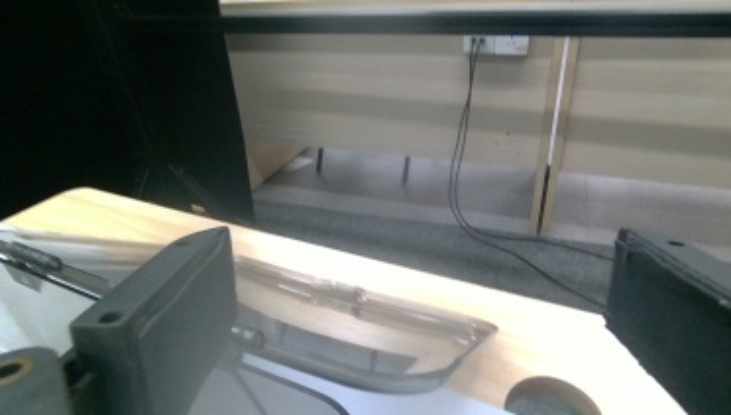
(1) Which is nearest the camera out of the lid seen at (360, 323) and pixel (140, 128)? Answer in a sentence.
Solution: The lid seen at (360, 323) sits closer.
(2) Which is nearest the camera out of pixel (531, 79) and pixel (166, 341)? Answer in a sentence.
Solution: Pixel (166, 341) sits closer.
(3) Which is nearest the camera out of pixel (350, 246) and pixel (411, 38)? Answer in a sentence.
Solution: Pixel (411, 38) sits closer.
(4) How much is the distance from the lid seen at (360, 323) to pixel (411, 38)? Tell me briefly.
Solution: Somewhere around 1.09 m.
